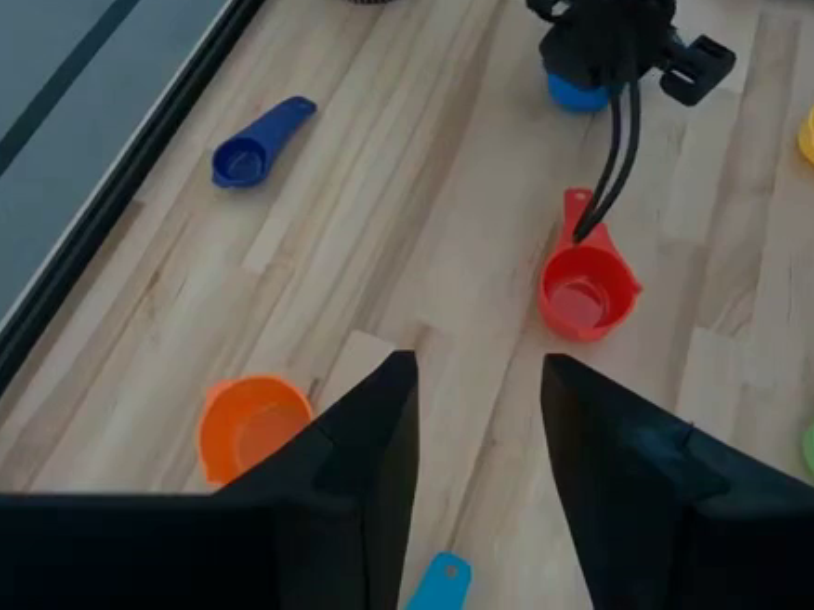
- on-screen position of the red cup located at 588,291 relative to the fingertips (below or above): above
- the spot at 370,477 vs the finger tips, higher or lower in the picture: lower
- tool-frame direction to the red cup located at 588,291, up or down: down
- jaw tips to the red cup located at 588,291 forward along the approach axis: 384 millimeters
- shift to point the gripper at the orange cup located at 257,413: 149 millimeters left, then 202 millimeters down
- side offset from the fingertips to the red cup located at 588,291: 120 millimeters right
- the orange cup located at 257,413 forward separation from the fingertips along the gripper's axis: 308 millimeters
